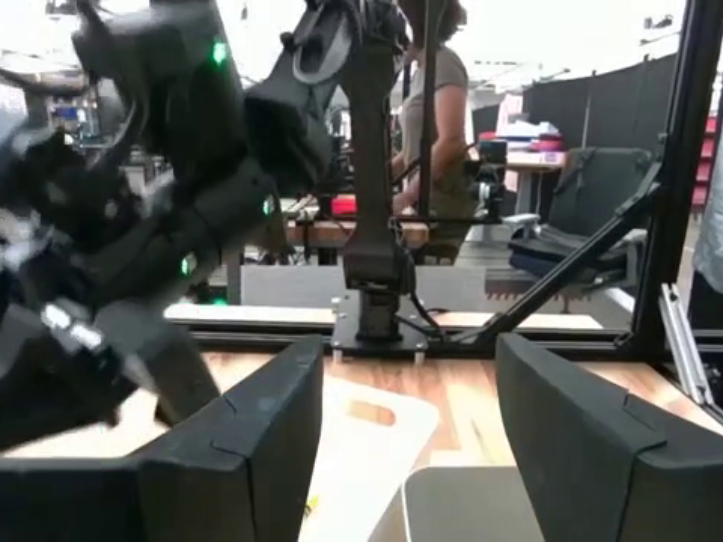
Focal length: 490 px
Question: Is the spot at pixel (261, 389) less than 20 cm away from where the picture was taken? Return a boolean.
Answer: True

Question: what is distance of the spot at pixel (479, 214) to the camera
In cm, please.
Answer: 180.3 cm

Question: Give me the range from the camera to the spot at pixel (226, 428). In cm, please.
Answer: 6.4 cm

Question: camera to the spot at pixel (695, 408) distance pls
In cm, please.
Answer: 54.1 cm

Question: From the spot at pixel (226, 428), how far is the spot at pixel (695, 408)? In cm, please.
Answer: 63.5 cm

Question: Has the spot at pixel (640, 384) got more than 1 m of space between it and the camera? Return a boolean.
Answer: False

